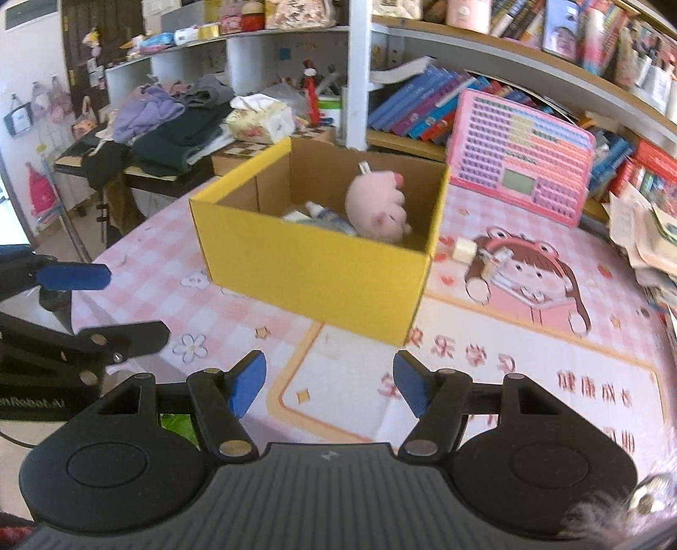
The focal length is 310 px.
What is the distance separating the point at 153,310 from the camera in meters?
0.342

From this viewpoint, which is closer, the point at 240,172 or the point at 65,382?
the point at 65,382

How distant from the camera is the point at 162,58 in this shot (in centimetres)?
83.1

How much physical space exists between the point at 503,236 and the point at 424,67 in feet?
1.300

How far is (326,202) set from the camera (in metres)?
0.487

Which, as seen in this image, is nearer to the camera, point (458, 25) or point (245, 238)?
point (245, 238)

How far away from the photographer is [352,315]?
30.7 cm

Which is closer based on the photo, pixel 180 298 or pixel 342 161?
pixel 180 298

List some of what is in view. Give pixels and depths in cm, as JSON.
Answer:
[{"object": "cream cube", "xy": [463, 250], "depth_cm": 39.9}]

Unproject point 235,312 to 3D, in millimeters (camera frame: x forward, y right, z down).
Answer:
(343, -100, 34)

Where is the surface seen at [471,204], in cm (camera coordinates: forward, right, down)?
(54.1, 27.4, -14.5)

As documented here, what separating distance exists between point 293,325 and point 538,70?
838 millimetres

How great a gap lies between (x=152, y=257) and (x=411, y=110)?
62.4 cm

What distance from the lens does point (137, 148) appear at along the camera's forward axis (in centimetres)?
60.1

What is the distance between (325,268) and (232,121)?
0.483m

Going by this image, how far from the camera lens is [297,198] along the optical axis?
502 mm

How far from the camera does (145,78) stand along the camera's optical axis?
3.516ft

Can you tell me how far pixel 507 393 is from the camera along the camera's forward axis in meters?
0.071
